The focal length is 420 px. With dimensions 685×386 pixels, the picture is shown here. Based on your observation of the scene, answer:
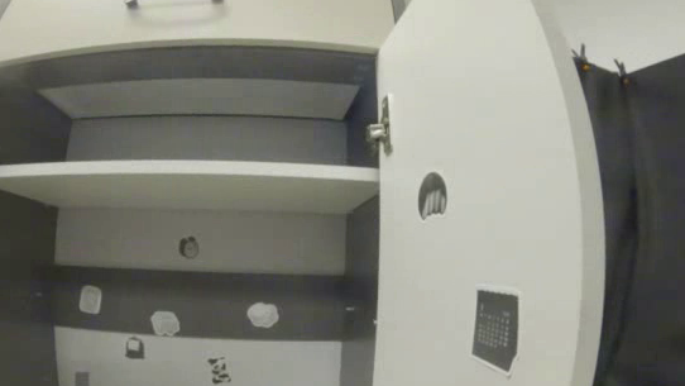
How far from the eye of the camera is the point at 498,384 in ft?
0.55

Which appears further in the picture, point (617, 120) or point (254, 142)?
point (617, 120)

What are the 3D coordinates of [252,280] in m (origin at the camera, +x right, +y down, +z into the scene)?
(-0.140, 0.153, 0.604)

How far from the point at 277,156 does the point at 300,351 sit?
359mm

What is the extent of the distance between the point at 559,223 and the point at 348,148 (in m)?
0.51

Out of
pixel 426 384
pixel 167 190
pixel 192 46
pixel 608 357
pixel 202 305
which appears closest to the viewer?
pixel 426 384

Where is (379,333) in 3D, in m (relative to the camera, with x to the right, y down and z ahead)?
(0.036, 0.142, 0.344)

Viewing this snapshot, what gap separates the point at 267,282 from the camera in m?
0.61

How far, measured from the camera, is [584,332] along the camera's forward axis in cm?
12.7

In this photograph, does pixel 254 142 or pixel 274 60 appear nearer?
pixel 274 60

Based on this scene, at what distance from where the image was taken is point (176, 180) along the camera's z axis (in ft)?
1.35

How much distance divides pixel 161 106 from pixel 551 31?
1.891ft

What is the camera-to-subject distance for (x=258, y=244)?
621 mm

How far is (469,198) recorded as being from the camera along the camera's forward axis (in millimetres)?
229

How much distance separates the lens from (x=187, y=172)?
0.39m

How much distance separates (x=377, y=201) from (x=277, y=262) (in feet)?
0.76

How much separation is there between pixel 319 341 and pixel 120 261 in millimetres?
355

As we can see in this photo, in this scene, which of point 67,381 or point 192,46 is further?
point 67,381

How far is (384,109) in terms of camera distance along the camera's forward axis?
39.0 centimetres

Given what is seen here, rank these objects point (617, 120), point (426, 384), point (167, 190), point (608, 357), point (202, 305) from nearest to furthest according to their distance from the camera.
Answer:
point (426, 384) → point (167, 190) → point (202, 305) → point (608, 357) → point (617, 120)

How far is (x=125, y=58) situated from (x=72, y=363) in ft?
1.79

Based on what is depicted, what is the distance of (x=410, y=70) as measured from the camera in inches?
13.22

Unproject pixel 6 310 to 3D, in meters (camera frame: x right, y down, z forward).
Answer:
(-0.453, 0.160, 0.388)
